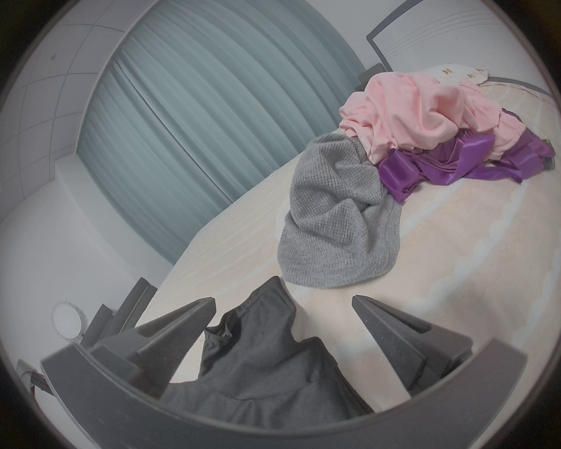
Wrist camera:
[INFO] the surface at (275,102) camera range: 103.0 cm
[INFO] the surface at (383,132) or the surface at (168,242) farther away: The surface at (168,242)
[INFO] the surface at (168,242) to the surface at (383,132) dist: 249.7 cm
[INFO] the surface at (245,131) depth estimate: 115.4 cm
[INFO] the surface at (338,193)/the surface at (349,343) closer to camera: The surface at (349,343)
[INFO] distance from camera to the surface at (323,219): 14.0 cm
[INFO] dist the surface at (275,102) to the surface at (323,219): 133.5 cm
